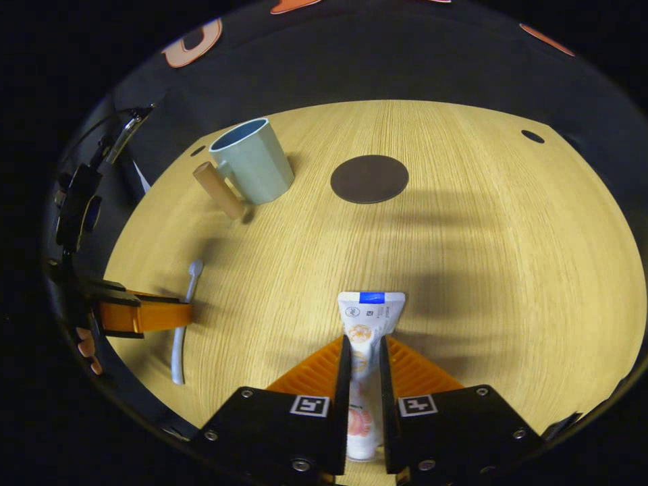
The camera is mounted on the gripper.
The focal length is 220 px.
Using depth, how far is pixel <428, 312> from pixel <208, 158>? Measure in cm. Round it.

53 cm

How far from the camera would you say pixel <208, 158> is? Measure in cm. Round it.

42 cm

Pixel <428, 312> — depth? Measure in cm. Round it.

14 cm

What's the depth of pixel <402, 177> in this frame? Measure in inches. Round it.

9 in

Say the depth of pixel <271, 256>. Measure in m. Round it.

0.21 m

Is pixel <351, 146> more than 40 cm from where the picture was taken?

No

